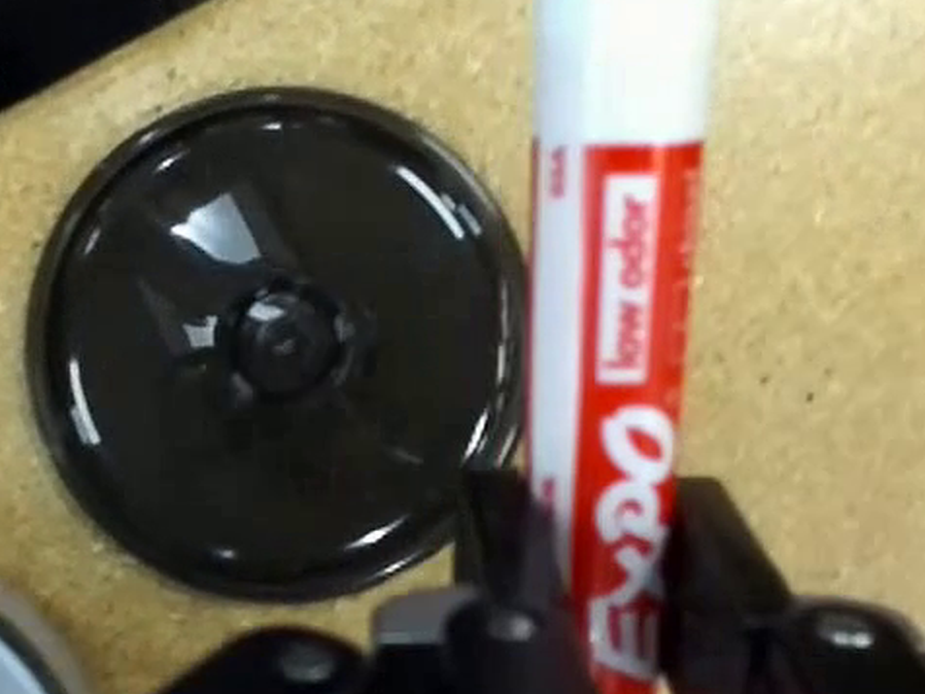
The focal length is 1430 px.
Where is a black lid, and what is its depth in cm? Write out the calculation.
Location: (280, 278)
Endpoints: (264, 598), (286, 91)
Size in the image = √((286 − 264)² + (598 − 91)²) = 507 px
True size ≈ 12.2 cm
Distance = focal length × true size / size in the image = 1430 × 12.2 / 507 = 34.4 cm
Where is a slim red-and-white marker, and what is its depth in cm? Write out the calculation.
Location: (626, 20)
Endpoints: (530, 354), (683, 357)
Size in the image = √((683 − 530)² + (357 − 354)²) = 153 px
True size ≈ 1.8 cm
Distance = focal length × true size / size in the image = 1430 × 1.8 / 153 = 16.8 cm
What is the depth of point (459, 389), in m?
0.345
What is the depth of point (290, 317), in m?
0.336
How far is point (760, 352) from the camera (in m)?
0.357
